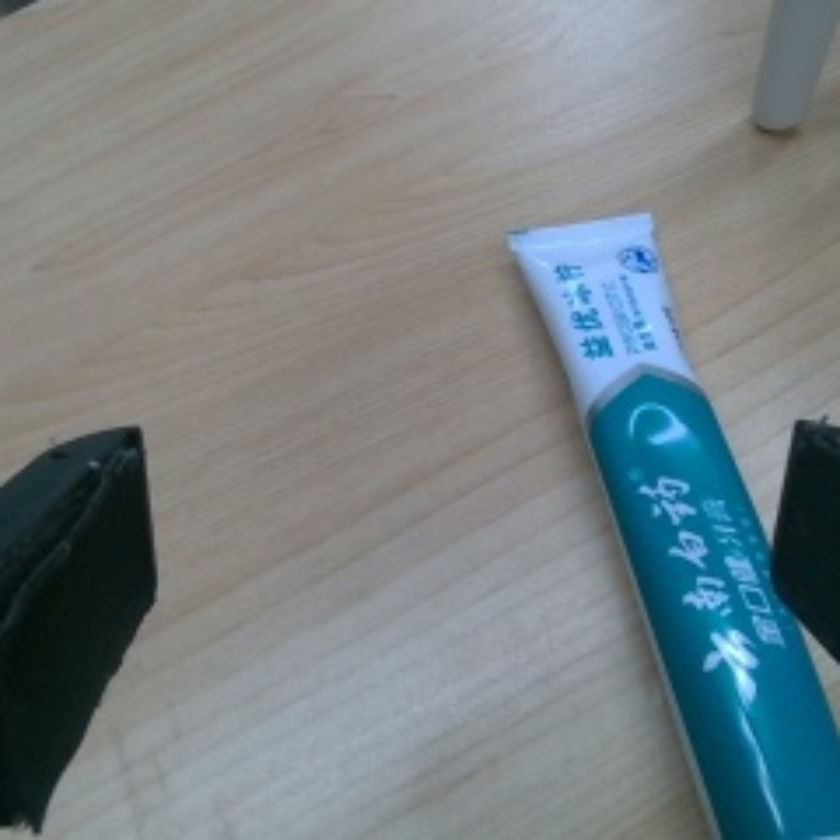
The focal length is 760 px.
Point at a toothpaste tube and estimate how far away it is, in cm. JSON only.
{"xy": [764, 743], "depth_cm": 15.1}
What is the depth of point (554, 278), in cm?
22.6
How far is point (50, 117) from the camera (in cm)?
33.8
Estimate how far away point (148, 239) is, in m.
0.290
